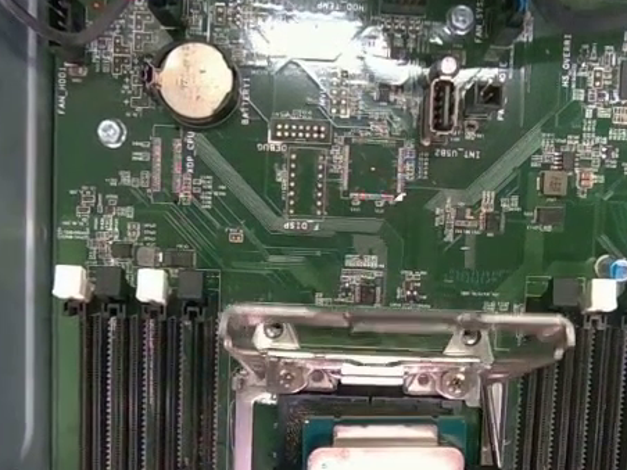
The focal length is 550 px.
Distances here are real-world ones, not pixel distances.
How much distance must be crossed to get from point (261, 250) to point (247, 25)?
0.063 metres

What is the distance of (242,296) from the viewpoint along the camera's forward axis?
0.522 ft

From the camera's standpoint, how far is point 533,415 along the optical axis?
15.3cm

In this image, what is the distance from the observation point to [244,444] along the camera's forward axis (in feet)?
0.515

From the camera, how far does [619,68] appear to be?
155 millimetres

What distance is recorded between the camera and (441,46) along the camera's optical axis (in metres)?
0.157

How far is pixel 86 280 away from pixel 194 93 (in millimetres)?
57

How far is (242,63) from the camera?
0.159 meters

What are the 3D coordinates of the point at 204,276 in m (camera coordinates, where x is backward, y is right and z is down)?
(-0.147, -0.029, 0.011)

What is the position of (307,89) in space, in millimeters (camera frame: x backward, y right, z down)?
(-159, -1, -41)

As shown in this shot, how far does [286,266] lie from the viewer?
159 millimetres

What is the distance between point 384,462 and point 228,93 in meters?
0.107

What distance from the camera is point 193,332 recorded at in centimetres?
15.7

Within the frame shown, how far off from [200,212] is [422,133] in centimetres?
6.7

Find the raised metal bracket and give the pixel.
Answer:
(397, 334)
